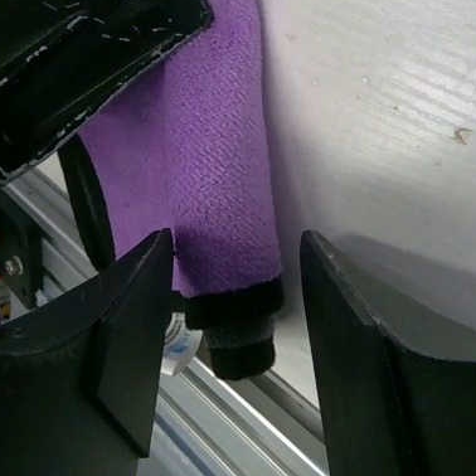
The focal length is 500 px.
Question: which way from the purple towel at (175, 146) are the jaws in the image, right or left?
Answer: Right

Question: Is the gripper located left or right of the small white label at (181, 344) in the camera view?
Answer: Right

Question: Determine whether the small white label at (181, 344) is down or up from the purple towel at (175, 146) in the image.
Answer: Down

